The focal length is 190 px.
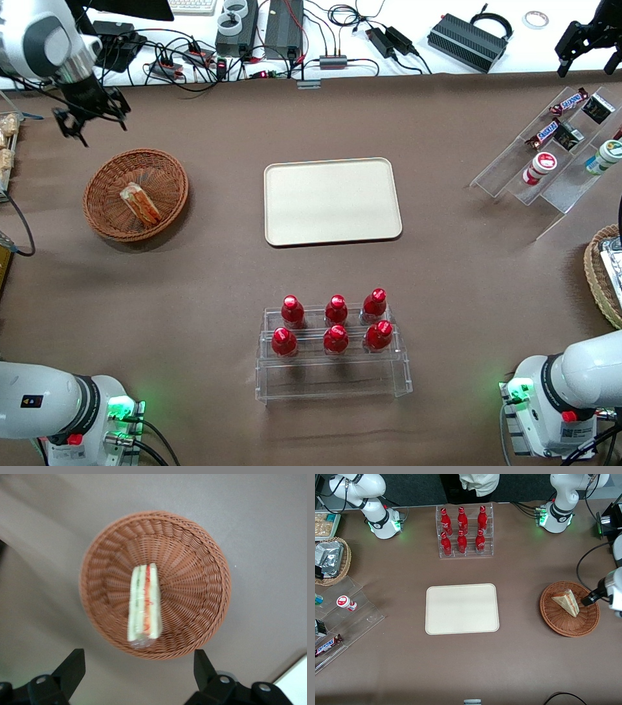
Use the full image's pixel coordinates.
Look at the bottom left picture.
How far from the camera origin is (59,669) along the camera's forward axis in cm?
11.5

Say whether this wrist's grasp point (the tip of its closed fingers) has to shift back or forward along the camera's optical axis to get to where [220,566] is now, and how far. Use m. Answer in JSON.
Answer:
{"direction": "forward", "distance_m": 0.162}

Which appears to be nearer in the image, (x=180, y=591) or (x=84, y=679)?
(x=180, y=591)

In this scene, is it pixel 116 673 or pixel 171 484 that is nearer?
pixel 171 484

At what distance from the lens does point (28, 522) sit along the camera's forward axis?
1.344 ft

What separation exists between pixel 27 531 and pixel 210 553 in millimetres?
401

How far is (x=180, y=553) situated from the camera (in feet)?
1.230

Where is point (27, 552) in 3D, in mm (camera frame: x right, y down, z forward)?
(-295, -91, 428)

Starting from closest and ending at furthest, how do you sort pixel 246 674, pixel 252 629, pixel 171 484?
pixel 171 484 → pixel 252 629 → pixel 246 674

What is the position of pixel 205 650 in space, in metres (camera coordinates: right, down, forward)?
(0.120, 0.137, 0.436)

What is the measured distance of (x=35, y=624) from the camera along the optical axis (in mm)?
477

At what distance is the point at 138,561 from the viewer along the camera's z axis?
1.270 feet

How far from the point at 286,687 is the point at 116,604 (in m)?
0.438

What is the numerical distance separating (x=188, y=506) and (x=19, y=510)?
1.199ft

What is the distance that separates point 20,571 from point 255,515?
1.741 ft

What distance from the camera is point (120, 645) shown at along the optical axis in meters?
0.397

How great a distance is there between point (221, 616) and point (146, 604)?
0.146 meters

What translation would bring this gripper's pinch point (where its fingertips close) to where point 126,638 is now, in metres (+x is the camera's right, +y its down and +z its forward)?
(-0.051, 0.050, 0.250)

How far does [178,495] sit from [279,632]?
1.177 feet

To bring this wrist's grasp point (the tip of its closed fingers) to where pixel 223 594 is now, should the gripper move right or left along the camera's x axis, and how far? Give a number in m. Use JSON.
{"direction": "right", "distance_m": 0.137}

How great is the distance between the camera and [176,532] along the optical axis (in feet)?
1.144

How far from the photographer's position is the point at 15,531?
41.8 cm

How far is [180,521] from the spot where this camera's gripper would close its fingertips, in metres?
0.239

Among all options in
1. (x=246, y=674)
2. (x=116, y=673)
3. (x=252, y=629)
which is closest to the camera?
(x=252, y=629)

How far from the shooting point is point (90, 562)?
364 millimetres

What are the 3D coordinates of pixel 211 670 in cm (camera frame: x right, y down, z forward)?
(3.5, 4.8, 11.5)

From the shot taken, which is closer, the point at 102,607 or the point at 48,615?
the point at 102,607
